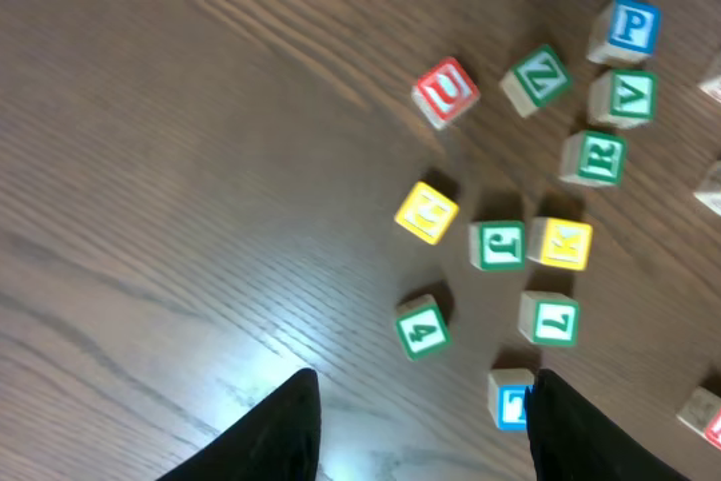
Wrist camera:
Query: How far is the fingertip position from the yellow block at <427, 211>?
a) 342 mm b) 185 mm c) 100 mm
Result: b
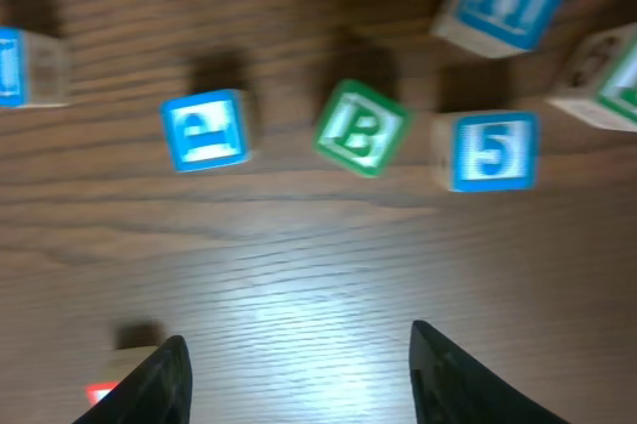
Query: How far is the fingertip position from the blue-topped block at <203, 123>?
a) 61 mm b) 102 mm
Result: b
